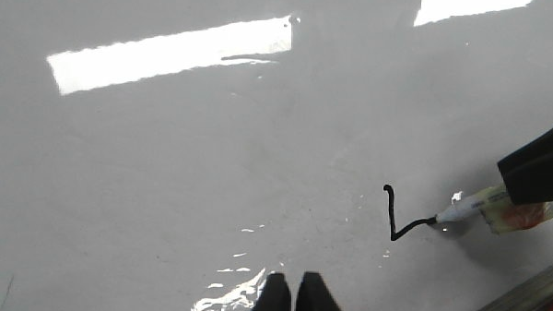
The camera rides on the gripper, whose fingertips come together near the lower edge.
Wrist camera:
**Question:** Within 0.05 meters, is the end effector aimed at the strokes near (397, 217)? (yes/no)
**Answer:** no

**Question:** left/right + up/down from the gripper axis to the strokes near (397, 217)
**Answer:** 75 millimeters right and 66 millimeters down

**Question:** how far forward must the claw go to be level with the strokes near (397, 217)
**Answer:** 189 millimeters

